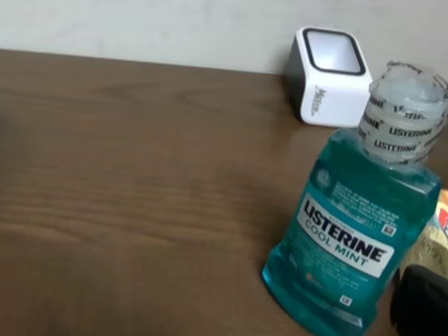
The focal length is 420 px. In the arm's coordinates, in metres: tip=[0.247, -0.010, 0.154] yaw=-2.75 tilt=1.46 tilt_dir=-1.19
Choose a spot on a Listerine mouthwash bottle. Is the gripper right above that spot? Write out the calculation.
Listerine mouthwash bottle: pixel (364, 211)
Going straight down, the gripper lands: below the image
Gap right in the image ≈ 0.102 m
Gap up in the image ≈ 0.106 m
Image right, in the arm's axes = (cos(yaw), sin(yaw)) = (cos(-2.75), sin(-2.75)) = (-0.924, -0.382)
Image up, in the arm's axes = (-sin(yaw), cos(yaw)) = (0.382, -0.924)
Move = gap right × image right + gap up × image up = 0.102 × (-0.924, -0.382) + 0.106 × (0.382, -0.924) = (-0.054, -0.137) m
Target = tip + move = (0.247, -0.010) + (-0.054, -0.137) = (0.193, -0.147) m
Distance to move = √((-0.054)² + (-0.137)²) = 0.147 m
Lined up (within 0.02 m)? 0.147 ≥ 0.02, so no
